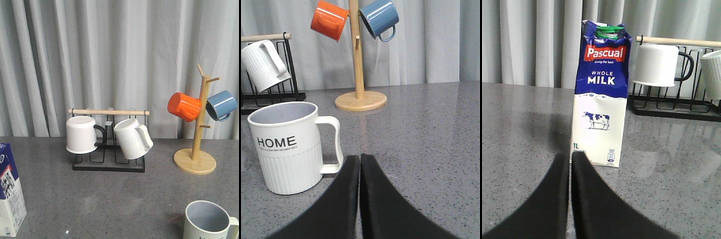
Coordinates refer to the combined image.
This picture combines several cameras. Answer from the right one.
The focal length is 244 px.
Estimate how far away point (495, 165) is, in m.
0.343
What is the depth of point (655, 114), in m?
0.581
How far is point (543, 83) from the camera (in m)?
0.771
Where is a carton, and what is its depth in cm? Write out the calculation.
Pixel: (600, 94)
Opposite edges: (594, 164), (607, 24)
Size in the image = √((607 - 594)² + (164 - 24)²) = 141 px
Physical size ≈ 19.2 cm
Depth = focal length · physical size / size in the image = 244 · 19.2 / 141 = 33.2 cm
